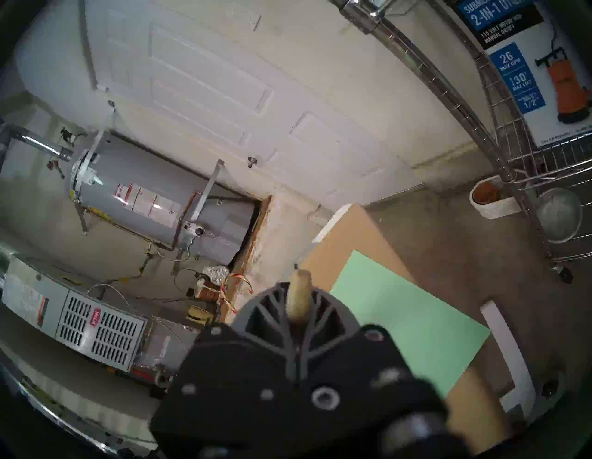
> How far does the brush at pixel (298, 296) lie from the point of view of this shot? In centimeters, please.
9.3 centimeters
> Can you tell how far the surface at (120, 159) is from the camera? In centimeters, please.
148.4 centimeters
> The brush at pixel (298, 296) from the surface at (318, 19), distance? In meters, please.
0.849 meters
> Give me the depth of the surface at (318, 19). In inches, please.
24.2 inches
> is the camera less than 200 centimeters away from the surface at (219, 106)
yes
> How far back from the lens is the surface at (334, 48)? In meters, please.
0.689 meters
